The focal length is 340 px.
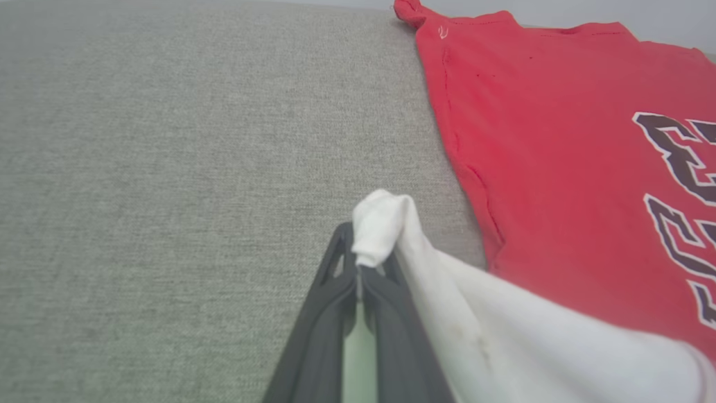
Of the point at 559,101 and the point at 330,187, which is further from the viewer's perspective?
the point at 559,101

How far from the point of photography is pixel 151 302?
0.402 feet

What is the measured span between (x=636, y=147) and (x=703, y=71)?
0.694 ft

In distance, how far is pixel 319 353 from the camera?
0.205ft

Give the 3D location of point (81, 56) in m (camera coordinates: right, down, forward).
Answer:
(-0.180, -0.094, 0.222)

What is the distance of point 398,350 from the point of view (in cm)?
6.5

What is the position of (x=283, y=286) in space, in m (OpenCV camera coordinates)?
(-0.028, 0.032, 0.129)

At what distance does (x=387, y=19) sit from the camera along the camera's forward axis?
296 mm

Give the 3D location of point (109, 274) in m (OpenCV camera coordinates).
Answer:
(-0.093, 0.027, 0.128)

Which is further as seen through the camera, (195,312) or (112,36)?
(112,36)

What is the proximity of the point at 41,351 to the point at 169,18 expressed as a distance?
0.255 m

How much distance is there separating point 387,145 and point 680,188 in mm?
169

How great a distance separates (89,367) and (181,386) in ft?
0.103

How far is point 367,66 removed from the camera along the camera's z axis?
23.4 cm

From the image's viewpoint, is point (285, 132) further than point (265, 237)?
Yes

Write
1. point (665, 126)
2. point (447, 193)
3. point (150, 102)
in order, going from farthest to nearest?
point (665, 126) > point (150, 102) > point (447, 193)

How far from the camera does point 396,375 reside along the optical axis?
6.2 centimetres

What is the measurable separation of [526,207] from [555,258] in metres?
0.028

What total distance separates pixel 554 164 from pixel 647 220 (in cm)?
5.3

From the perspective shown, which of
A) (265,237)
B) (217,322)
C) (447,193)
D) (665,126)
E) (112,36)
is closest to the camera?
(217,322)

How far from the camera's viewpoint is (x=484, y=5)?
1.596ft

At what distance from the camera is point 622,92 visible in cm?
24.1

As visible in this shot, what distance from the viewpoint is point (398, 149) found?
0.592 ft
